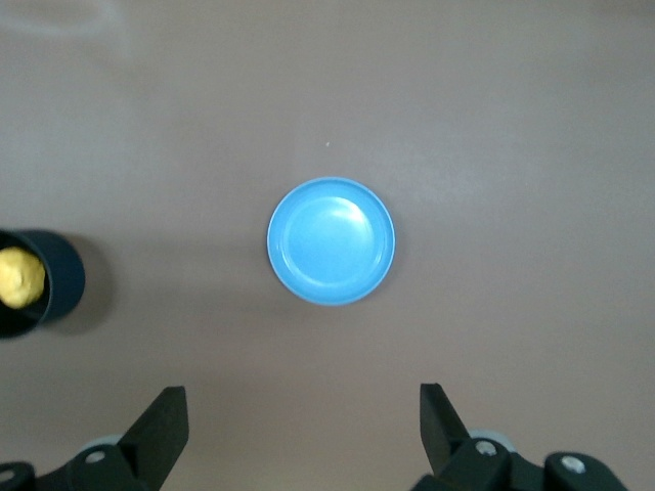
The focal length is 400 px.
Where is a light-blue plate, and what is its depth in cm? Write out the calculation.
Position in the image: (331, 227)
Endpoints: (286, 196), (376, 286)
Size in the image = sqrt((376 - 286)^2 + (286 - 196)^2) = 127 px
Physical size: about 19.8 cm
Depth = focal length * physical size / size in the image = 400 * 19.8 / 127 = 62.4 cm
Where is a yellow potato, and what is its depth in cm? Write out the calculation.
Position in the image: (22, 268)
Endpoints: (22, 250), (22, 307)
Size in the image = 307 - 250 = 57 px
Physical size: about 9.1 cm
Depth = focal length * physical size / size in the image = 400 * 9.1 / 57 = 63.9 cm
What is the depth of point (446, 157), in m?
0.617
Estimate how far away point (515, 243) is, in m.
0.624
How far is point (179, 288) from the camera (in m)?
0.661
